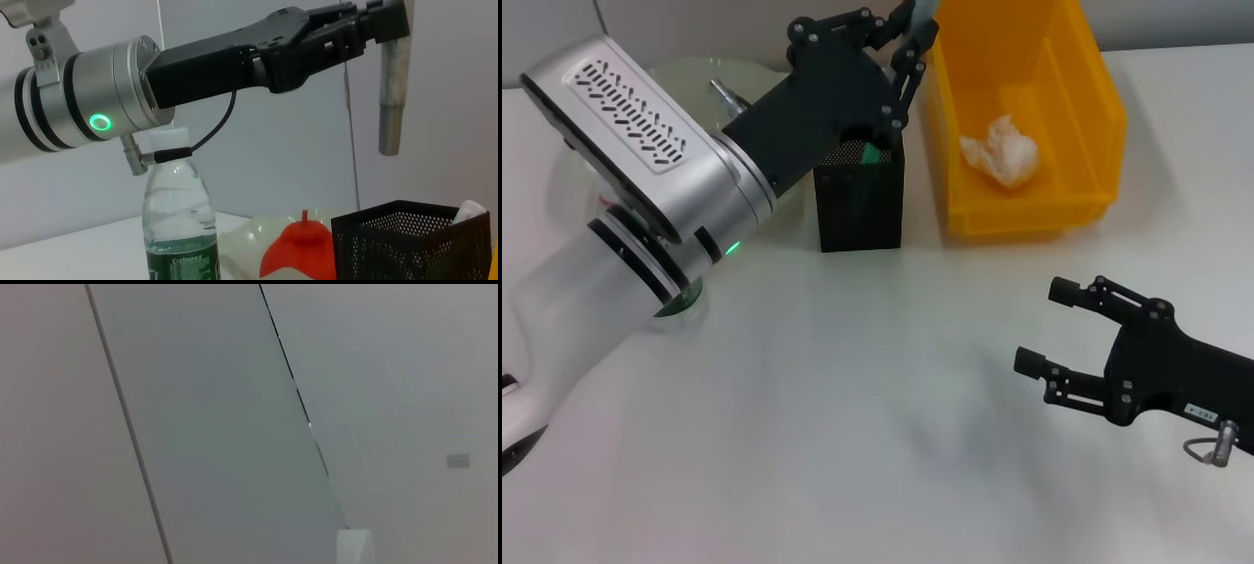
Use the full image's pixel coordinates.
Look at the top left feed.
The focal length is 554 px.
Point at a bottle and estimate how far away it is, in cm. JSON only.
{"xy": [181, 252], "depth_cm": 42.9}
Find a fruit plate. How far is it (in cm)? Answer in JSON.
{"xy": [255, 256], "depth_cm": 56.7}
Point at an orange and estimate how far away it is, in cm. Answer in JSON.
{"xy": [308, 249], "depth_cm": 49.6}
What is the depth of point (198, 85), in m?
0.344
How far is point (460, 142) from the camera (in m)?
0.556
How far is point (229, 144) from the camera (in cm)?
86.6
